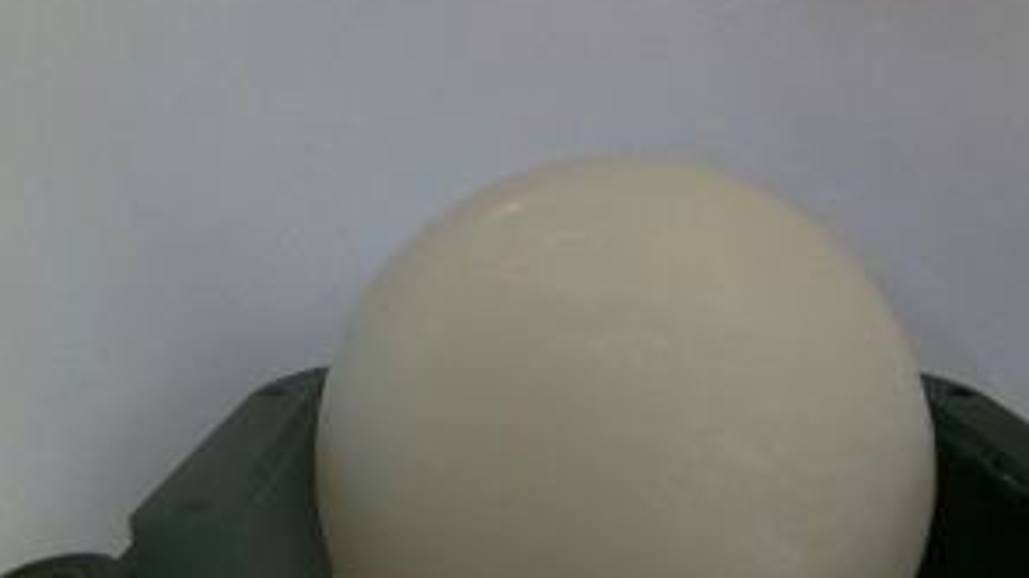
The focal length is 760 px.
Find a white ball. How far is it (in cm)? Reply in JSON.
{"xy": [628, 446], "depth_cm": 6.8}
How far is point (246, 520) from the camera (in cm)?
6.7
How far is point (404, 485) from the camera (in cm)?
7.1
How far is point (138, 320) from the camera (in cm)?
11.7
